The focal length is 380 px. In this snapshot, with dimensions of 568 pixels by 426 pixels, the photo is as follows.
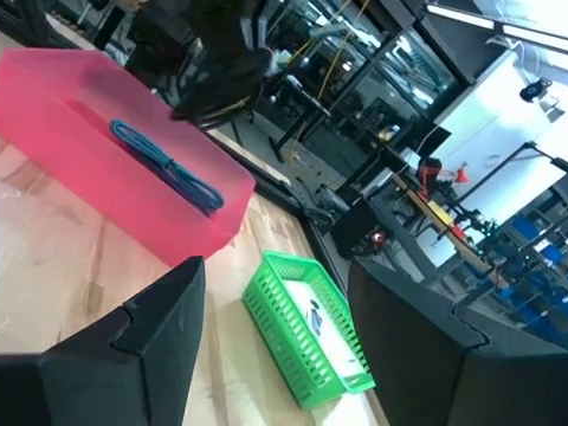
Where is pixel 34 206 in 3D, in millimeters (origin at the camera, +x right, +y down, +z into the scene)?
(-201, -5, 291)

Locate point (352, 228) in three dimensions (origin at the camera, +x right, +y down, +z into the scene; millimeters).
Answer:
(598, 142, 3530)

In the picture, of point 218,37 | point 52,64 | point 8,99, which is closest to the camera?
point 218,37

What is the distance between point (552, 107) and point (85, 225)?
17.321 feet

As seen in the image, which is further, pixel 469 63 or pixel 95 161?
pixel 469 63

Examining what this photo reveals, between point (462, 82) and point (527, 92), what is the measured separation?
2.206ft

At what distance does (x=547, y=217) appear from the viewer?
3.886 metres

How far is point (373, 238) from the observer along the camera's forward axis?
3453mm

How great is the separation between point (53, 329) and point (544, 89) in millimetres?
5392

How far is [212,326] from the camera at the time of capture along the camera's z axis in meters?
0.343

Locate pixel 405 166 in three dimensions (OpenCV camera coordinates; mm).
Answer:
(1110, -434, 3680)

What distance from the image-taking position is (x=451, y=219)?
345.8cm

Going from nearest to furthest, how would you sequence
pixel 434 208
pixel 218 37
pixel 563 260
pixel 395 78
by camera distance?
pixel 218 37
pixel 434 208
pixel 563 260
pixel 395 78

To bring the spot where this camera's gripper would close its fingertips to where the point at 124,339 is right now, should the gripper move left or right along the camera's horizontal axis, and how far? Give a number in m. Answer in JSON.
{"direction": "left", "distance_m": 0.025}

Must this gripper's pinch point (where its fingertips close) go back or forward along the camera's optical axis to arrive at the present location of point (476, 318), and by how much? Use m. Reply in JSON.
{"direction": "back", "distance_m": 0.037}

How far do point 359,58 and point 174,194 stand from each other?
4.302 meters

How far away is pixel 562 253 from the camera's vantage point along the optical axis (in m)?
3.894

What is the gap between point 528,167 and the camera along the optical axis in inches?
146.05

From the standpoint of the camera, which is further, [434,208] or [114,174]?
[434,208]

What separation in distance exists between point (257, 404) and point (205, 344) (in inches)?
2.52

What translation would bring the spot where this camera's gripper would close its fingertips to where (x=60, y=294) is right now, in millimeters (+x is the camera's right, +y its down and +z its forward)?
(-154, 39, 143)

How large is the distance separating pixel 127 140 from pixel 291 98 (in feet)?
12.719

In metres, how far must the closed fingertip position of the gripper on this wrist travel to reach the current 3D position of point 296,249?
0.511

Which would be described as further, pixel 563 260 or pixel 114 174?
pixel 563 260

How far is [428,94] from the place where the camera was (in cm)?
470.6

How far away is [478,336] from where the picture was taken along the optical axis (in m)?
0.067

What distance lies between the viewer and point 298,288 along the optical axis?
1.432 feet
